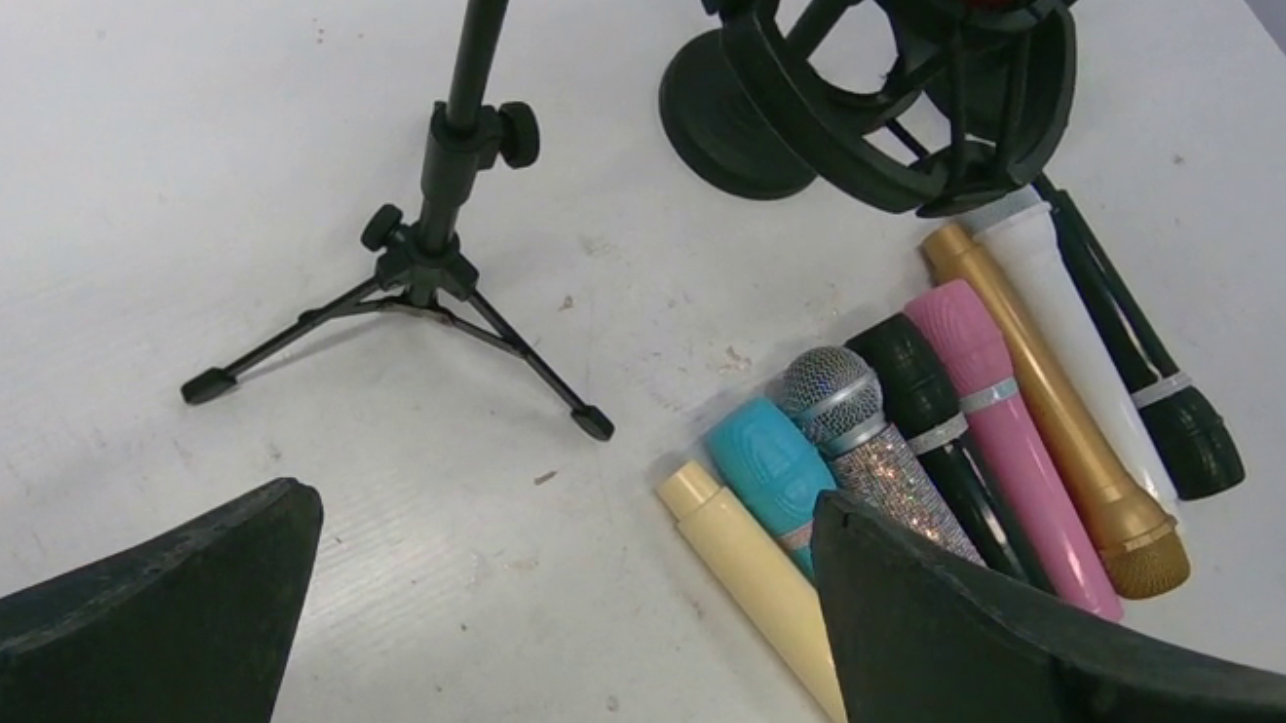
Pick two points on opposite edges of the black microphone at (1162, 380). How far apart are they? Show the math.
Real size ≈ 19.6 cm
Opposite edges: (1069, 193), (1218, 491)
Apparent size = √((1218 - 1069)² + (491 - 193)²) = 333 px
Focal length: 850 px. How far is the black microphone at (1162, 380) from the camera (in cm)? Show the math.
Distance from the camera = focal length · real size / apparent size = 850 · 19.6 / 333 = 50.0 cm
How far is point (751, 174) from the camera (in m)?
0.479
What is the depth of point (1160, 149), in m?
0.598
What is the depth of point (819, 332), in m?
0.478
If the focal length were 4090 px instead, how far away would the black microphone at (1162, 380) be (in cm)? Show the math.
Distance from the camera = focal length · real size / apparent size = 4090 · 19.6 / 333 = 240.7 cm
